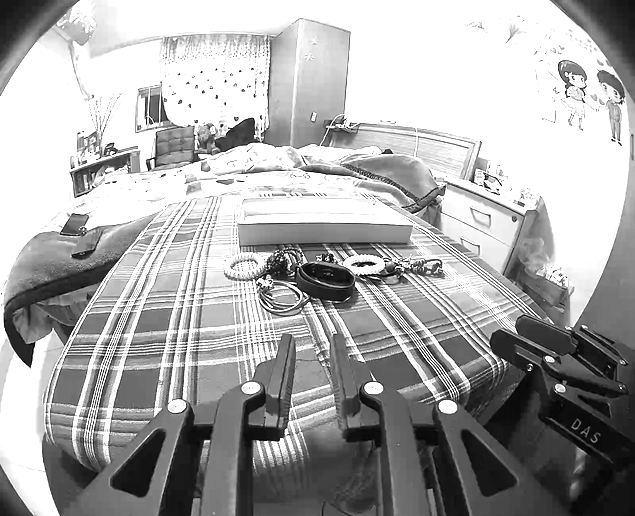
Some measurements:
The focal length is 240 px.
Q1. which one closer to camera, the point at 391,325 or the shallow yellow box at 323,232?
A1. the point at 391,325

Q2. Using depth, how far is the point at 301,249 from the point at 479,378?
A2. 27.4 centimetres

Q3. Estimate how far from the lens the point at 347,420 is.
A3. 6.8 centimetres

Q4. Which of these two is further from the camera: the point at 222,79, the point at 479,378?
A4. the point at 222,79

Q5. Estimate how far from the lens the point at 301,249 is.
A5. 34.3 centimetres

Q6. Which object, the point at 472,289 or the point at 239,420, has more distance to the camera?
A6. the point at 472,289

